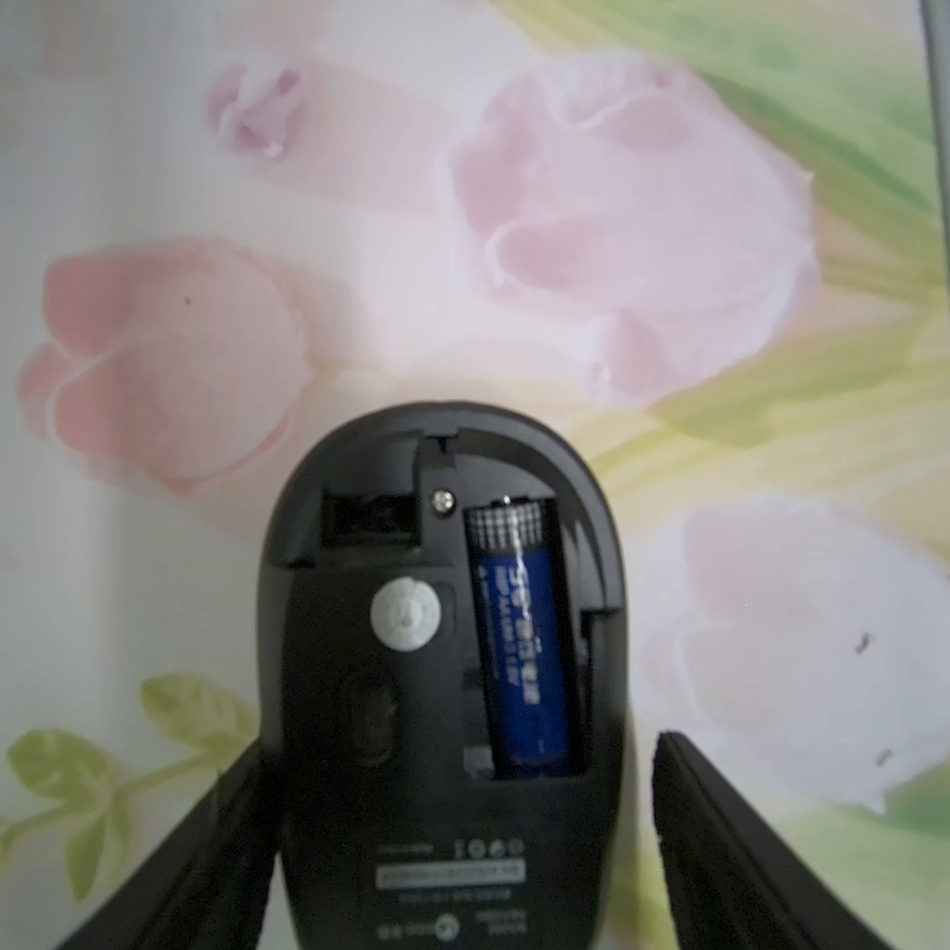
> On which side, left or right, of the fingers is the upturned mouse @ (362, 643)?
left
